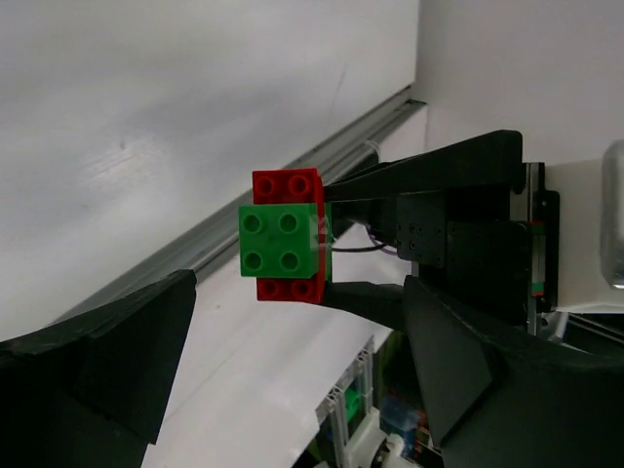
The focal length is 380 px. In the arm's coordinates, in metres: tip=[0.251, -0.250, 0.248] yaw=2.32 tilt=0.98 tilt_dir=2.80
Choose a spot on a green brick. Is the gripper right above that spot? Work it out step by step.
Green brick: at (278, 234)
Where the gripper would land: (245, 257)
Offset right in the image ≈ 0.011 m
Offset up in the image ≈ 0.009 m
Image right, in the arm's axes = (cos(yaw), sin(yaw)) = (cos(2.32), sin(2.32)) = (-0.681, 0.732)
Image up, in the arm's axes = (-sin(yaw), cos(yaw)) = (-0.732, -0.681)
Move = offset right × image right + offset up × image up = 0.011 × (-0.681, 0.732) + 0.009 × (-0.732, -0.681) = (-0.014, 0.002) m
New position = tip + move = (0.251, -0.250) + (-0.014, 0.002) = (0.237, -0.248) m
Distance to move = √((-0.014)² + 0.002²) = 0.014 m
Lined up (within 0.02 m)? 0.014 < 0.02, so yes
